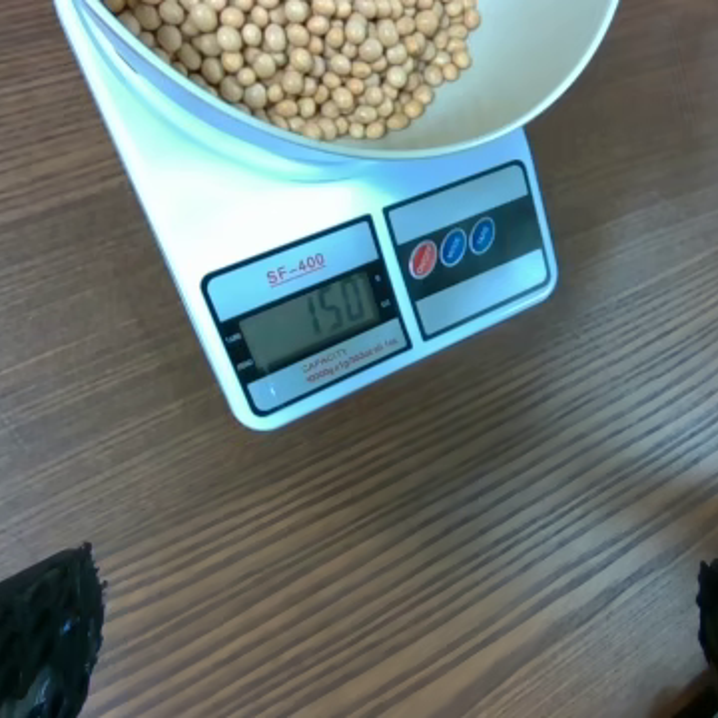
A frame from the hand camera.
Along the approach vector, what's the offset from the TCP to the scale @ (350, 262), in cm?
around 16.4 cm

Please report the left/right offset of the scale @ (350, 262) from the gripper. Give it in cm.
left: 2.5 cm

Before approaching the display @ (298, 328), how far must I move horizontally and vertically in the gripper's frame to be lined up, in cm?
left: 4.3 cm, then down: 2.2 cm

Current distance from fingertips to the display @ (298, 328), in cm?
around 15.7 cm

